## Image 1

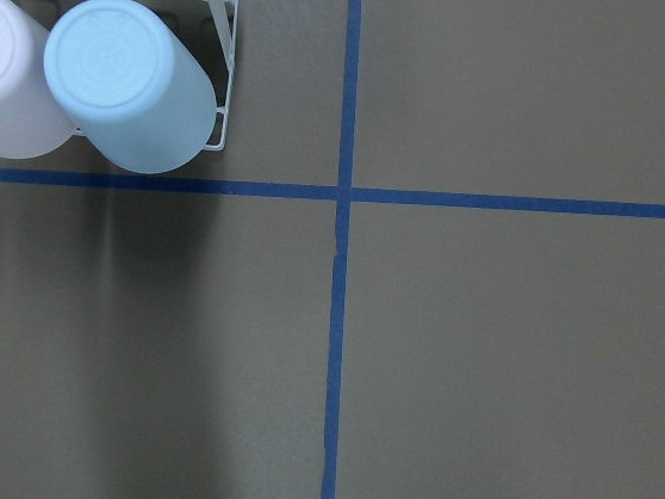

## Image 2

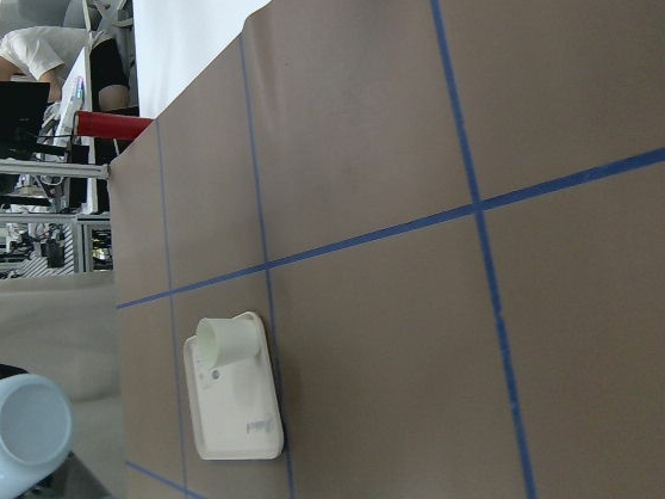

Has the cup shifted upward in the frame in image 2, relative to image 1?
No
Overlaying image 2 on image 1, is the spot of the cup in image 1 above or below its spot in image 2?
Above
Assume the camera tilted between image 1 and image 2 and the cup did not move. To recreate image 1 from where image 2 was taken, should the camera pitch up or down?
Down
